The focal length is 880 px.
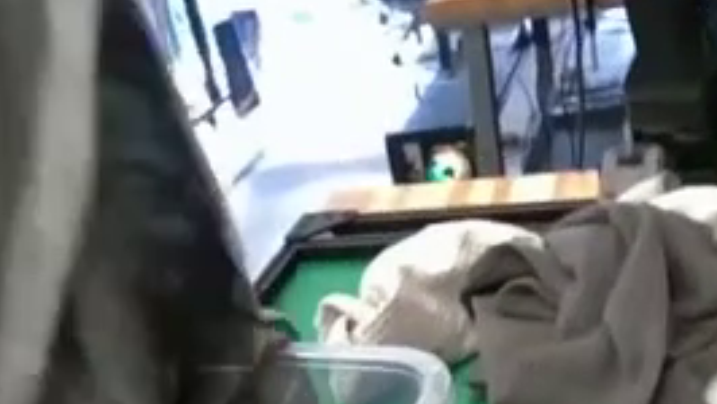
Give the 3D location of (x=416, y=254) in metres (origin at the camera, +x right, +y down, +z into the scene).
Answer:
(0.045, 0.044, 0.709)

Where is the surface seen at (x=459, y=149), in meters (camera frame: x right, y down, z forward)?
(0.270, -0.137, 2.440)

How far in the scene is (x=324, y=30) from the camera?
15.737ft

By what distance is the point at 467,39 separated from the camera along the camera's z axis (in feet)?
7.410

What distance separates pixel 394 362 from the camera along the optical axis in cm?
38.9

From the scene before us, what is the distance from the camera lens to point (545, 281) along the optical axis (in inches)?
24.02

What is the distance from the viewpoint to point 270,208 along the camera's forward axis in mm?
3525

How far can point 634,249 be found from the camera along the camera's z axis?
568mm

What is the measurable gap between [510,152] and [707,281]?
6.789 feet

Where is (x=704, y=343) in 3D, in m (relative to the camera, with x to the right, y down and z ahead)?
(0.210, 0.087, 0.539)

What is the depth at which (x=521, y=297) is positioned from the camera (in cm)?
61.8

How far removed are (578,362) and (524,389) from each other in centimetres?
3.6

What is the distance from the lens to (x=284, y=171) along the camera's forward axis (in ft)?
12.858

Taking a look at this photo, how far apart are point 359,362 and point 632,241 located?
0.265 m

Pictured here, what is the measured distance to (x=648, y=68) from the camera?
70.0 centimetres
